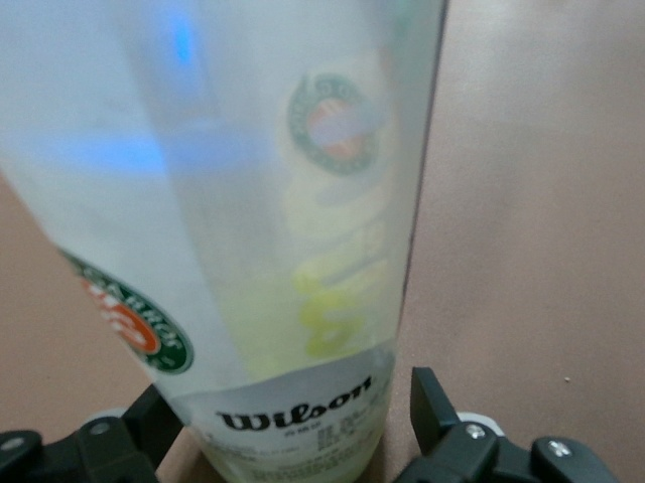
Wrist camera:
1. 3.4 cm: is the spot at pixel (222, 353) farther than that from the camera? Format: JSON
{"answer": true}
2. Seen from the camera, which is farther off, the spot at pixel (244, 180) or the spot at pixel (546, 399)? Format: JSON
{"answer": "spot at pixel (546, 399)"}
3. How far is the spot at pixel (305, 111) from me, looking through this camera in centimetres? Format: JSON
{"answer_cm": 7}
4. Range to the spot at pixel (619, 240) in centimetres? Format: JSON
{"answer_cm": 23}
5. depth from camera for the spot at pixel (620, 35)
Use centimetres. Format: JSON
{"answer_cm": 46}
